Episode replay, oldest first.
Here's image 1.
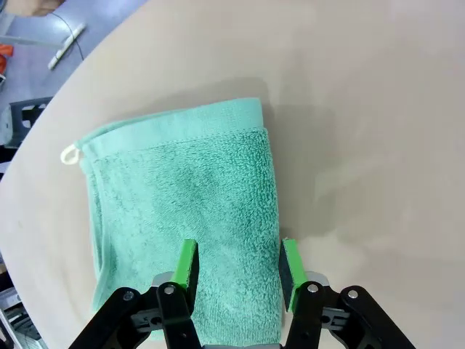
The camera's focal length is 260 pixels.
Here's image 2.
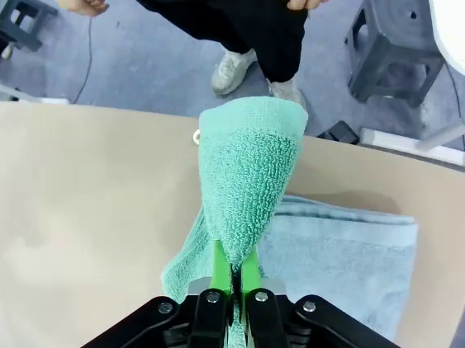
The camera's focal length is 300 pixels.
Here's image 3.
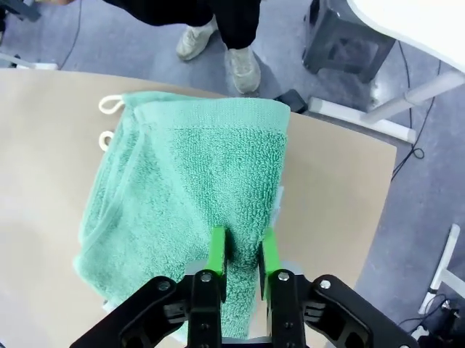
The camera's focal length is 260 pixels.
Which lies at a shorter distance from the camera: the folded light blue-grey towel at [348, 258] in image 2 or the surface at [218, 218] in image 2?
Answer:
the surface at [218, 218] in image 2
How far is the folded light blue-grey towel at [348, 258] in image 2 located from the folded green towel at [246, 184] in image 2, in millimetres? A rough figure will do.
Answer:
about 170 millimeters
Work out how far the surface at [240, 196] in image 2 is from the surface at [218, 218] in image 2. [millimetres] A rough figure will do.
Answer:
about 15 millimeters
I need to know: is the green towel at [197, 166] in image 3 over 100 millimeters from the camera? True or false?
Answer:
true
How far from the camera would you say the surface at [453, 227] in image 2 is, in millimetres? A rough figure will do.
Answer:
about 252 millimeters
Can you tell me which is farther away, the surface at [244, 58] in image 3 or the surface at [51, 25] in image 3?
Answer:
the surface at [51, 25] in image 3
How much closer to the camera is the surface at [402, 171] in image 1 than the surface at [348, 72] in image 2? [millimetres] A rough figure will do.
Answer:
1034 millimeters
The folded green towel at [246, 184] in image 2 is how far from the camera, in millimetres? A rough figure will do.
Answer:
about 135 millimeters
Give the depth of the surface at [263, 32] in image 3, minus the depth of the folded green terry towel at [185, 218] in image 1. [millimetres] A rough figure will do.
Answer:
932 millimeters
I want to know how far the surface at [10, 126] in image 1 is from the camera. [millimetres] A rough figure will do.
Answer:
about 1192 millimeters
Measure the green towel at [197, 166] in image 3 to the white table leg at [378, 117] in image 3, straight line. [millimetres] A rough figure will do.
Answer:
about 931 millimeters
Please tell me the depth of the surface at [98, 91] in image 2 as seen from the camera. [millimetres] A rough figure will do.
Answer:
about 1430 millimeters
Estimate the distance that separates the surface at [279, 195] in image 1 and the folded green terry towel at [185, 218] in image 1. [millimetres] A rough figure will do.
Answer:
about 62 millimeters
